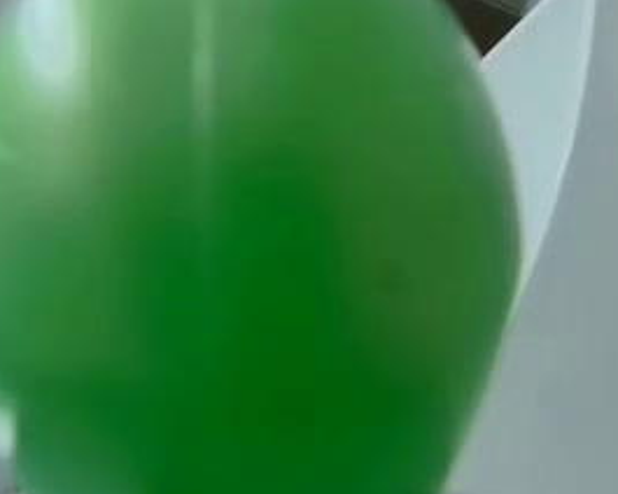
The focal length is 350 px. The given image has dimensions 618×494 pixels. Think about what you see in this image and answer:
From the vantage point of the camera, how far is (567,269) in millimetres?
546

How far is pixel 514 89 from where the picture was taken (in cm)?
89.3

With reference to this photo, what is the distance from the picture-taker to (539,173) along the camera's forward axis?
0.669 m

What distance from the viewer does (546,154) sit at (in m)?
0.657

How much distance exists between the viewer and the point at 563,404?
56.9 cm

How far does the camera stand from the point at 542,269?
1.856 ft

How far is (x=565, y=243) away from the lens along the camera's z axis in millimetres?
543

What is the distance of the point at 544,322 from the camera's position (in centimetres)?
55.6
